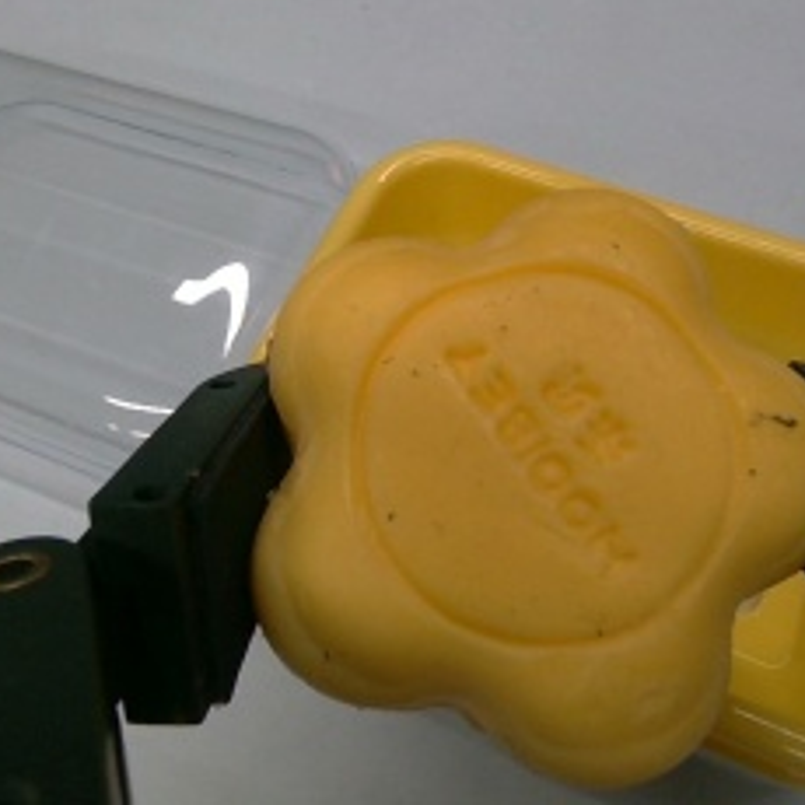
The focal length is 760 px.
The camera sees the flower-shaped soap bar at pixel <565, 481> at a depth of 0.07 meters.
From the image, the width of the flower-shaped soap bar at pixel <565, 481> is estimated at 0.06 meters.
